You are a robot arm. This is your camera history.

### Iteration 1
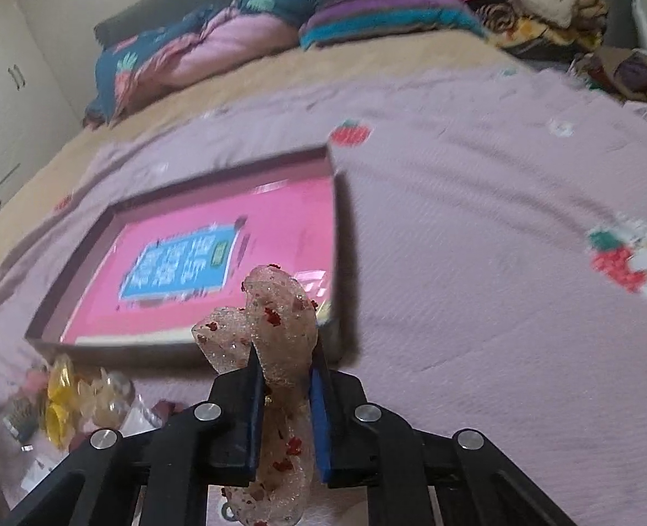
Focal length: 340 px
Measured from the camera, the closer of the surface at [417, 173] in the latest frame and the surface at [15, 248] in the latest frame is the surface at [417, 173] in the latest frame.

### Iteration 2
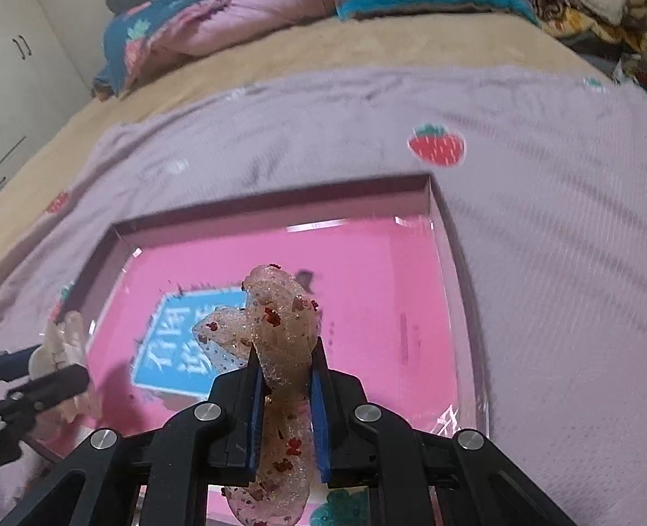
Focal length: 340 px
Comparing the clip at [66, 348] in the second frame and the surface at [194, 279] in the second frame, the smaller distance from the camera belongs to the clip at [66, 348] in the second frame.
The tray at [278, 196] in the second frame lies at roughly 0.263 m from the camera.

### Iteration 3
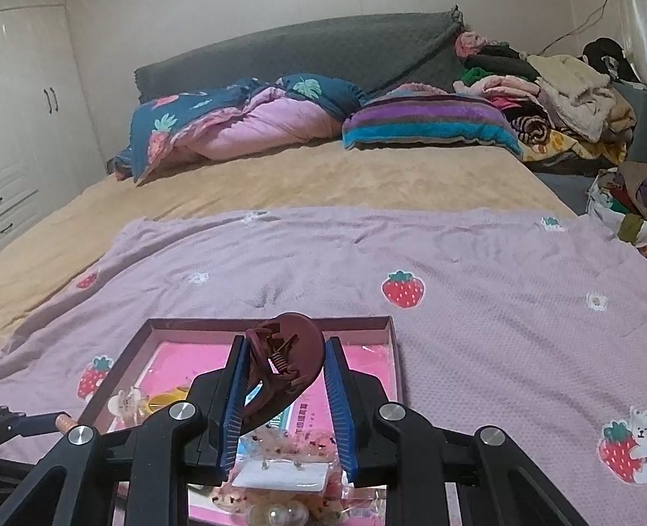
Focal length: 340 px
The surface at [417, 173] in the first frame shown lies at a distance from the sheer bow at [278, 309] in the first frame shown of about 0.261 m.
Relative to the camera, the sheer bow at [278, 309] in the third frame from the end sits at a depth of 0.106 m.
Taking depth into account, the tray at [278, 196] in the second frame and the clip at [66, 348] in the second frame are 0.196 m apart.
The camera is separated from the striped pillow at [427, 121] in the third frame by 1.021 m.
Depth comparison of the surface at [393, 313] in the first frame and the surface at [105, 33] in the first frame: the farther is the surface at [105, 33] in the first frame.
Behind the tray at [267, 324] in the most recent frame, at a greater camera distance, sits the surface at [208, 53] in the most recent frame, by 1.669 m.
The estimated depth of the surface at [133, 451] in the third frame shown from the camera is 0.063 m.
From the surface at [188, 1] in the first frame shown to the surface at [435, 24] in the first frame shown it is 1.559 m.
